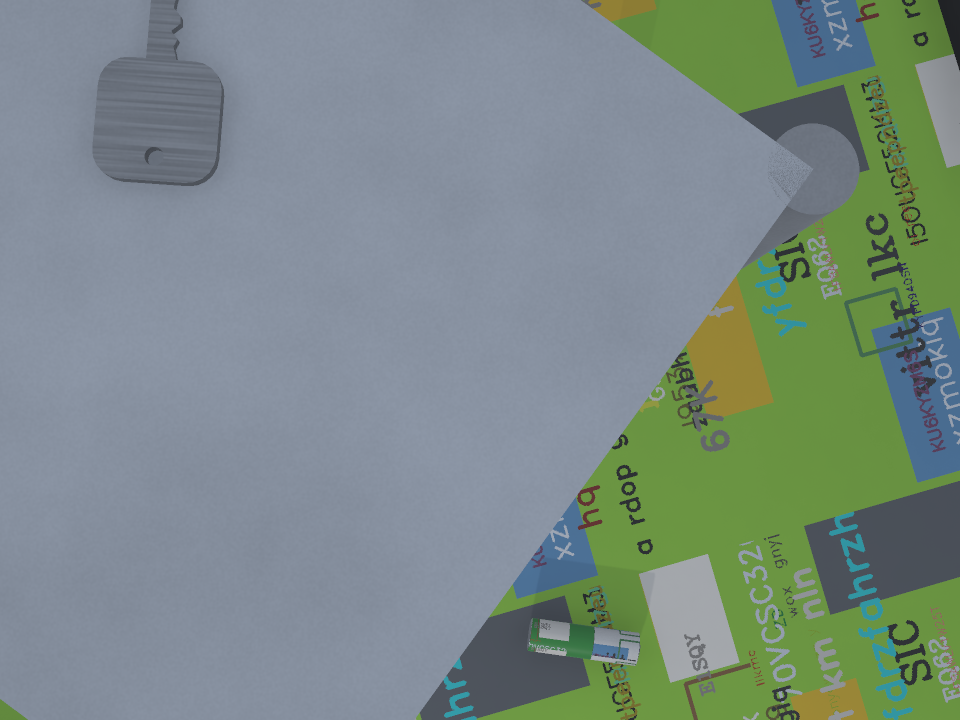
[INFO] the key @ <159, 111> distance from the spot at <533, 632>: 62.9 centimeters
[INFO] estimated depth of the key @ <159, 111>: 29.0 centimeters
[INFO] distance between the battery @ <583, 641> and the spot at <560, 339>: 60.7 centimeters
